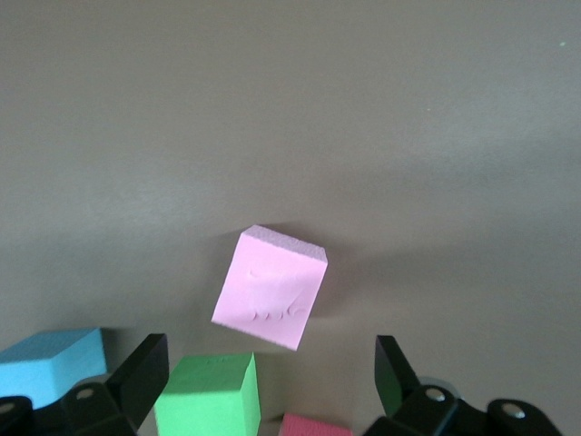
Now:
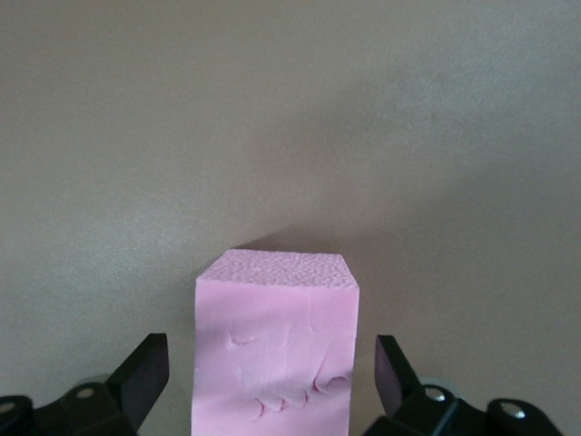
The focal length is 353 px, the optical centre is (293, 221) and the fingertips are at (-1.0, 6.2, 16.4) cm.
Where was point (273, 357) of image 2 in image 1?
[270, 288]
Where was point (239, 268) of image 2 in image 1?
[263, 235]
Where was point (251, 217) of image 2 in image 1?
[274, 208]
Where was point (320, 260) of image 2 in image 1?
[310, 246]
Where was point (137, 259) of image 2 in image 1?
[194, 215]
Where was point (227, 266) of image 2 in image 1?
[256, 232]
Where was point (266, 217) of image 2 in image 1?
[284, 211]
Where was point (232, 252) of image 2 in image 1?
[257, 226]
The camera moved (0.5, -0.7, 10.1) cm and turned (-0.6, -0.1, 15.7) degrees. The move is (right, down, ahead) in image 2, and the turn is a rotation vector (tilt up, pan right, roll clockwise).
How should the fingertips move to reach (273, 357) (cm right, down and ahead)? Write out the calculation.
Match in image 1: (270, 288)
Lens distortion: small
Without the rotation = (270, 288) rotated by (0.6, 0.1, -15.7) degrees = (289, 288)
Disparity in y = 288 - 357 = -69 px
Pixels from centre = 288 - 221 = 67 px
Depth = (focal length * move down - pixels from centre * move ahead) / disparity = (353 * (-0.7) - 67 * 10.1) / (-69) = (-247.1 - 676.7) / (-69) = -923.8 / (-69) = 13.4 cm
Right of the camera = (x - centre x) * depth / focal length = (273 - 293) * 13.4 / 353 = -0.8 cm
Down from the camera = (y - centre y) * depth / focal length = (357 - 221) * 13.4 / 353 = 5.2 cm
From the fingertips = (right, down, depth) - fingertips = (-0.8, 5.2, 13.4) - (-1.0, 6.2, 16.4) = (0.2, -1.0, -3.0) cm
Between the fingers? maybe
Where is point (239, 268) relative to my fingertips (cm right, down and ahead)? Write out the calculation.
Match in image 1: (263, 235)
Lens distortion: small
Without the rotation = (263, 235) rotated by (0.6, 0.1, -15.7) degrees = (268, 239)
Disparity in x = 268 - 239 = 29 px
Pixels from centre = 268 - 293 = -25 px
Depth = (focal length * move right - pixels from centre * move ahead) / disparity = (353 * 0.5 - (-25) * 10.1) / 29 = (176.5 - (-252.5)) / 29 = 429 / 29 = 14.8 cm
Right of the camera = (x - centre x) * depth / focal length = (239 - 293) * 14.8 / 353 = -2.3 cm
Down from the camera = (y - centre y) * depth / focal length = (268 - 221) * 14.8 / 353 = 2.0 cm
From the fingertips = (right, down, depth) - fingertips = (-2.3, 2.0, 14.8) - (-1.0, 6.2, 16.4) = (-1.3, -4.2, -1.6) cm
Between the fingers? no
